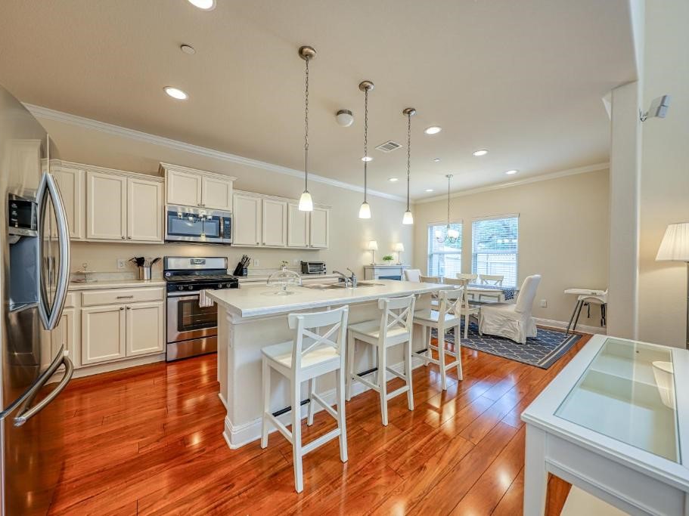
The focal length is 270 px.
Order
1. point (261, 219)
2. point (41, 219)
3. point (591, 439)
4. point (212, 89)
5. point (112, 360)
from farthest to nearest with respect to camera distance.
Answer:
point (261, 219), point (112, 360), point (212, 89), point (41, 219), point (591, 439)

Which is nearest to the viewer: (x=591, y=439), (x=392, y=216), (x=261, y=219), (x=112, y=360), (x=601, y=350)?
(x=591, y=439)

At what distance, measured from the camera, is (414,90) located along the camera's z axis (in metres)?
2.42

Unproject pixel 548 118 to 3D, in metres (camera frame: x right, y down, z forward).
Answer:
(2.23, -1.52, 2.90)

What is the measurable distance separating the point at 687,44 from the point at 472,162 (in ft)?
7.26

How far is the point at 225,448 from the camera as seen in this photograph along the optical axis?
1.81 m

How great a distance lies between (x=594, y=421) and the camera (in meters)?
0.95

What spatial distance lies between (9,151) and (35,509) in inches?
59.4

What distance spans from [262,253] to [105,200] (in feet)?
6.70

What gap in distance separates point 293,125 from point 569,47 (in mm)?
2518

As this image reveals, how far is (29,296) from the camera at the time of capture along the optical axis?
3.79 feet

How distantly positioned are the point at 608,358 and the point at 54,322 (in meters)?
2.94

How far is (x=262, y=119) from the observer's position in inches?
120

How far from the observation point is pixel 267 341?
196 centimetres

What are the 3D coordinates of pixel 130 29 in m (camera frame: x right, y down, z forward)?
(-1.43, -1.53, 1.85)

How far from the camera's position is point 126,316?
2981 millimetres

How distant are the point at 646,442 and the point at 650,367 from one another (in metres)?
0.89

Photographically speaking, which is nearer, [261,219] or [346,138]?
[346,138]

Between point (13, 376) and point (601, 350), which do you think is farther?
point (601, 350)

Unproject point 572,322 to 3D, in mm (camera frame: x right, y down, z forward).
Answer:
(3910, 1097, 4535)

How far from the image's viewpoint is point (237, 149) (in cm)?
393

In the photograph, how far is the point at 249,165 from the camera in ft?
14.3

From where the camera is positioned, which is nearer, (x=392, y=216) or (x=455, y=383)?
(x=455, y=383)
